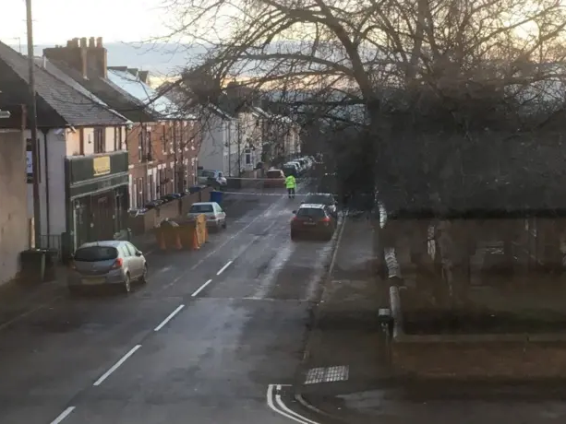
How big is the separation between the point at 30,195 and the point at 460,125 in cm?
1997

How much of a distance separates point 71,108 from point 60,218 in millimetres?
3724

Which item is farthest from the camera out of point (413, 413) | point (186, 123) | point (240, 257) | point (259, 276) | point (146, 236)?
point (146, 236)

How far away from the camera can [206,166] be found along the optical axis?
7006 centimetres

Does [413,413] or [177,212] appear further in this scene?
[177,212]

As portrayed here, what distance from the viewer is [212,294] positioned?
2253 cm

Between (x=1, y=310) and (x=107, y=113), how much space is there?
13.7 m

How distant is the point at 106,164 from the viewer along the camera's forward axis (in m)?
33.7

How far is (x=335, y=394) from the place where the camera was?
12.2 m

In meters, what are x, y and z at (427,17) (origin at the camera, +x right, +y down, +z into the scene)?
(2.00, -2.71, 12.46)

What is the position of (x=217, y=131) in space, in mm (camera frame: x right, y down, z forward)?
(-1068, -1317, 14640)

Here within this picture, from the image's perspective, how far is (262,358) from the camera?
15.1 metres

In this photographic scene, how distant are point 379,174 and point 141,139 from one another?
28.9 m

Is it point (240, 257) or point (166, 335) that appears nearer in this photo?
point (166, 335)

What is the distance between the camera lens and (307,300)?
71.4ft

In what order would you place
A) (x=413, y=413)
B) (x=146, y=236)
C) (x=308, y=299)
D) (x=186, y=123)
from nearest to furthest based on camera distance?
(x=413, y=413) < (x=186, y=123) < (x=308, y=299) < (x=146, y=236)

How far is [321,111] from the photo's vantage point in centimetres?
1370

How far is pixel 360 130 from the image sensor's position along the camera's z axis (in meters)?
14.0

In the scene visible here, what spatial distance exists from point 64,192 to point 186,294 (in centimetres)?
870

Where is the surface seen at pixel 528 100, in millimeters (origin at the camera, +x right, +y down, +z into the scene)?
(3571, -1618, 13064)

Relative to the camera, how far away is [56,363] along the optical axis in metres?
14.6

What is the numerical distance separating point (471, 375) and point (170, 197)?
33.3 m

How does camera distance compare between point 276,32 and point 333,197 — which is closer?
point 276,32
